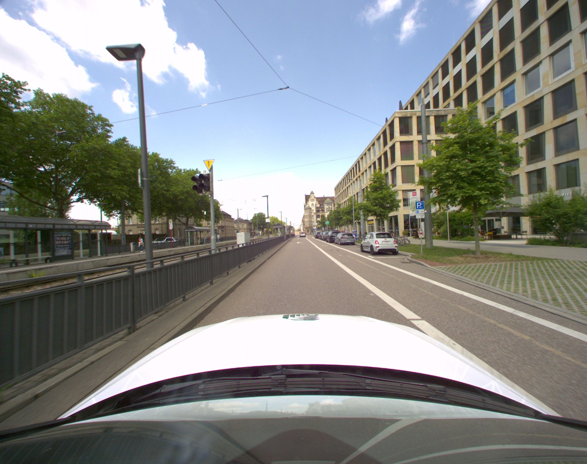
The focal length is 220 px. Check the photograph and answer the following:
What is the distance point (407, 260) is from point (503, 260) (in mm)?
3769

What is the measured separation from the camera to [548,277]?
20.9 ft

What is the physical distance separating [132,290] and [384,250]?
13.1 metres

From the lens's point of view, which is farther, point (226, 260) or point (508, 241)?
point (508, 241)

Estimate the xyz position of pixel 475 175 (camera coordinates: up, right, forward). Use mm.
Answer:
(2838, 9259, 11469)

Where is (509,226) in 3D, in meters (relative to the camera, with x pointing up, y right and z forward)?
(0.62, 32.11, 33.24)

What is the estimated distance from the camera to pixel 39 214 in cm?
4164

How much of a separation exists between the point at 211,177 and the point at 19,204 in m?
57.1

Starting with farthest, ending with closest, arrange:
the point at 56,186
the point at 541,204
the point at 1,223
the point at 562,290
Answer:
the point at 56,186
the point at 541,204
the point at 1,223
the point at 562,290

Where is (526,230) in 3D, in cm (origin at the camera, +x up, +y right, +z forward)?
(2, 2214, 2123)

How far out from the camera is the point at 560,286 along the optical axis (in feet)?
18.0

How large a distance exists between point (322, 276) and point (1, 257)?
18.9m

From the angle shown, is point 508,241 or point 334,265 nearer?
point 334,265

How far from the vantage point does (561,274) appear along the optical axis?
6638 mm

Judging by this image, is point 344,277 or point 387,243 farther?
point 387,243

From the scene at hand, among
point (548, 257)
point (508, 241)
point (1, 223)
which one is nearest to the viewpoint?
point (548, 257)

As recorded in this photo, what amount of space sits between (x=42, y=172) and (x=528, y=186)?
55812mm

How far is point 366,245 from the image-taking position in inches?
601

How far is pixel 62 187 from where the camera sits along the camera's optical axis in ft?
93.0

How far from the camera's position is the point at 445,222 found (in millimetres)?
24608

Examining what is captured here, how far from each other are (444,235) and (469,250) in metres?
12.1

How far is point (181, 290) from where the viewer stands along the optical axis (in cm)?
448

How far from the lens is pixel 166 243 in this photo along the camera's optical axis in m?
29.1
